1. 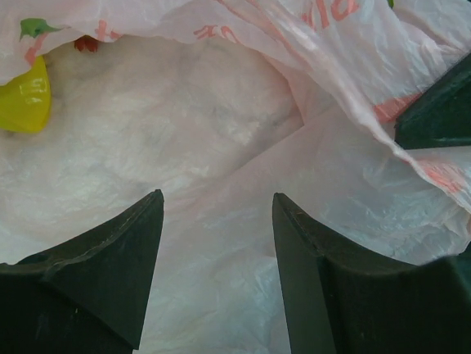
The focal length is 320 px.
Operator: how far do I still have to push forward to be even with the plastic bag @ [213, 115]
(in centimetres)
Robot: 11.5cm.
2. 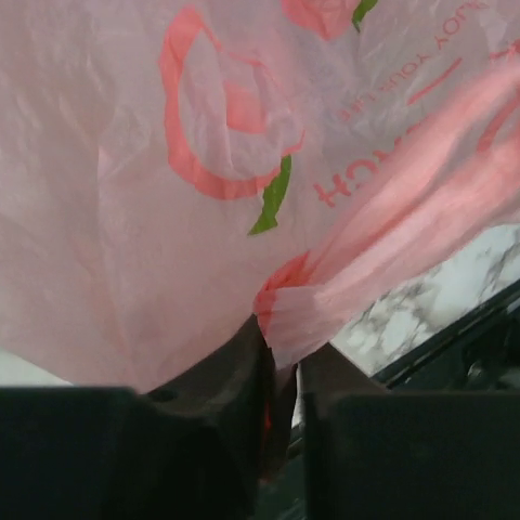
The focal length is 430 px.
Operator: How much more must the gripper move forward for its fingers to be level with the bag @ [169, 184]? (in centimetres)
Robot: 14.0cm.
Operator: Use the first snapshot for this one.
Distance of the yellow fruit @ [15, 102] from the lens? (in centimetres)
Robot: 19.7cm.
